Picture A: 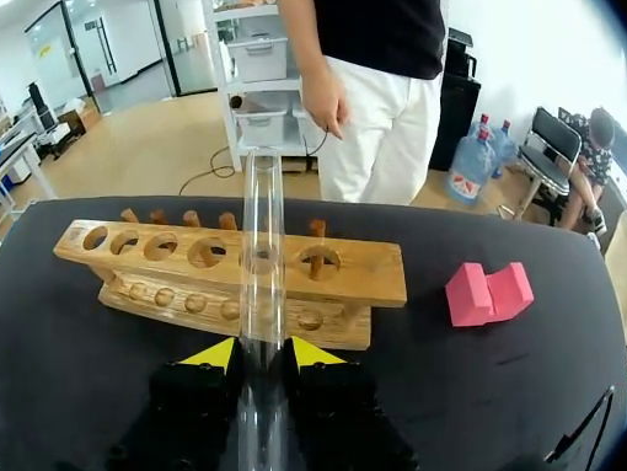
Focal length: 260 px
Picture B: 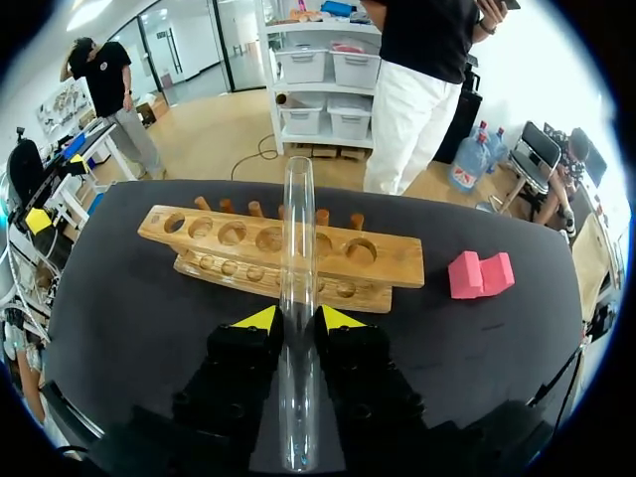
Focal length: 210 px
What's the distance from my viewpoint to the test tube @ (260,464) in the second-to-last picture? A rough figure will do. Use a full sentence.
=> The z-distance from the camera to the test tube @ (260,464) in the second-to-last picture is 8cm.
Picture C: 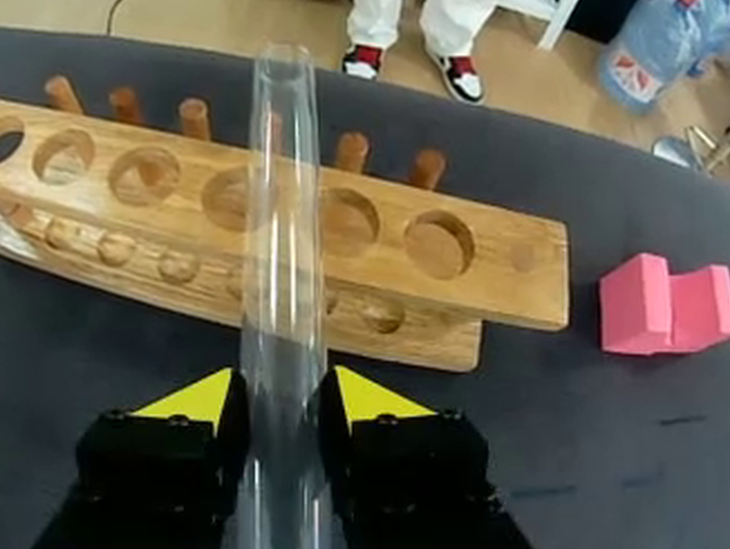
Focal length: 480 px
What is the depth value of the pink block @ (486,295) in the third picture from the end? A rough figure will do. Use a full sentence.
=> The pink block @ (486,295) in the third picture from the end has a depth from the camera of 18cm.
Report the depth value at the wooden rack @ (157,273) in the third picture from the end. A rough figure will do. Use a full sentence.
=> From the look of it, the wooden rack @ (157,273) in the third picture from the end is 12cm from the camera.
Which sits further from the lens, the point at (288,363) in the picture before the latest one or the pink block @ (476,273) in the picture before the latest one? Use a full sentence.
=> Comparing how far the pink block @ (476,273) in the picture before the latest one and the point at (288,363) in the picture before the latest one are from the camera, the farther is the pink block @ (476,273) in the picture before the latest one.
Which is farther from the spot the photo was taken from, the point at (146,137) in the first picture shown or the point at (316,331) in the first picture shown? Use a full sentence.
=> Between the point at (146,137) in the first picture shown and the point at (316,331) in the first picture shown, the more distant from the lens is the point at (146,137) in the first picture shown.
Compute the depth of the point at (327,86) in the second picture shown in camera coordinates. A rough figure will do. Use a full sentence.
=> From where the picture was taken, the point at (327,86) in the second picture shown is about 105cm away.
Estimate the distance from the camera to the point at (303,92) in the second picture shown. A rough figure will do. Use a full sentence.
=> The depth at the point at (303,92) in the second picture shown is 136cm.
